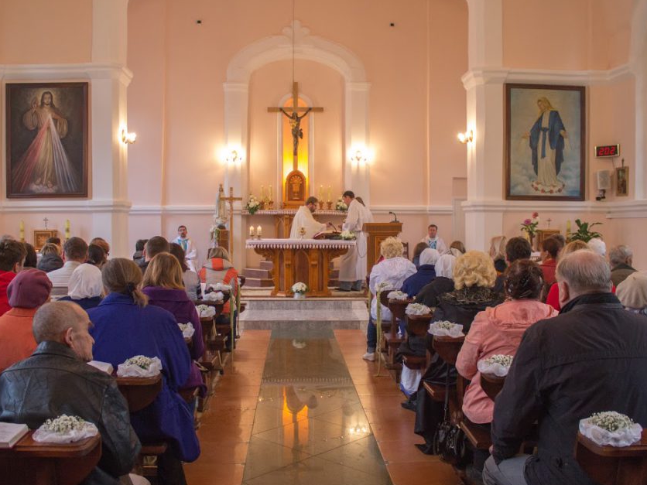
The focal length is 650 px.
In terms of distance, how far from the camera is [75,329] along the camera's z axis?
2549 millimetres

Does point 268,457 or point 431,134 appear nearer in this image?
point 268,457

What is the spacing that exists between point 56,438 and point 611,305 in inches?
80.3

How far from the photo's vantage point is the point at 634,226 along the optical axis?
33.4 ft

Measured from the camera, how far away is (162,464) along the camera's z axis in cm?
361

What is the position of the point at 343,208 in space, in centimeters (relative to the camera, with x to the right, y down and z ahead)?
(45, -78, 1490)

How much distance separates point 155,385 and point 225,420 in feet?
7.84

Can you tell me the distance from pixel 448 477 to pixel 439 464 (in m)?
0.23

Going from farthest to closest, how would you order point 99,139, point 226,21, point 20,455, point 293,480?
point 226,21 → point 99,139 → point 293,480 → point 20,455

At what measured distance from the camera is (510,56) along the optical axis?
10655 mm

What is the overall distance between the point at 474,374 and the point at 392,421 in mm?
1888

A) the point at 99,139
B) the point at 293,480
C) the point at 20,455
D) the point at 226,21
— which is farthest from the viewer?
the point at 226,21

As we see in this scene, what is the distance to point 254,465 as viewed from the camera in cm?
437

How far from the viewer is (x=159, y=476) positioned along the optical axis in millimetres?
3660

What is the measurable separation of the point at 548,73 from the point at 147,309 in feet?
29.4

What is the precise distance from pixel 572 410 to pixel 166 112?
45.4ft

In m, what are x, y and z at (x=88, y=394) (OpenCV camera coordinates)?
(-0.89, 0.57, 2.41)

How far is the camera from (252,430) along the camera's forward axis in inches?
202

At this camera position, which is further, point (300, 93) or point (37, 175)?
point (300, 93)

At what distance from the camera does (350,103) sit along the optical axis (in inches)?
602

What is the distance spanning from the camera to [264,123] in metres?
16.2

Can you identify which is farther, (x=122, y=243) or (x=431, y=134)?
(x=431, y=134)

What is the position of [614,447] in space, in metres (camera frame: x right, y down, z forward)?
(0.95, 0.67, 2.14)
